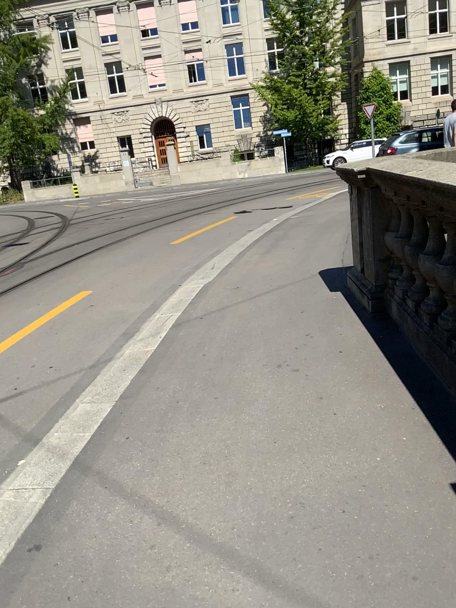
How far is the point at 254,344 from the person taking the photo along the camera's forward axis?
3506 millimetres

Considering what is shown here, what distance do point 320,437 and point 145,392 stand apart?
1169 millimetres

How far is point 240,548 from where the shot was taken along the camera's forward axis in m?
1.77

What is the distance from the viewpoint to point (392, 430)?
231cm

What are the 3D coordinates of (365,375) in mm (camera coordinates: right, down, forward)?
(782, 418, 2893)

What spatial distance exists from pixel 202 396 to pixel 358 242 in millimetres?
1808

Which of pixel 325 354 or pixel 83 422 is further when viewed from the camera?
pixel 325 354

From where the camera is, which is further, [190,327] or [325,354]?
[190,327]

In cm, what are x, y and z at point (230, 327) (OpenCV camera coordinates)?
(1, 19, 386)

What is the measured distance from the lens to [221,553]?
1.76 m

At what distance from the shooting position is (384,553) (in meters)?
1.65

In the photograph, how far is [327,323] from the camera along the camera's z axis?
3.74 meters

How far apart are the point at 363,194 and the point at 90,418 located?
7.76ft

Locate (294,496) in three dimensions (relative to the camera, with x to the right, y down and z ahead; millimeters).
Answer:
(257, 760, 1981)

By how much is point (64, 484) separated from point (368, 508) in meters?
1.33

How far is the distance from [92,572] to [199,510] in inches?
17.3

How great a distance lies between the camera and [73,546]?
191 cm

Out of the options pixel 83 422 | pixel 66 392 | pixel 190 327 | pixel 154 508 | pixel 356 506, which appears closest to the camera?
pixel 356 506

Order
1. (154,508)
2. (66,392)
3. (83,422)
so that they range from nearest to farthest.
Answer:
(154,508) < (83,422) < (66,392)

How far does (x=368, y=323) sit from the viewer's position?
367 centimetres

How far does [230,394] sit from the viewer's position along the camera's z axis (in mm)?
2873

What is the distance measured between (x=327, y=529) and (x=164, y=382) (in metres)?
1.57
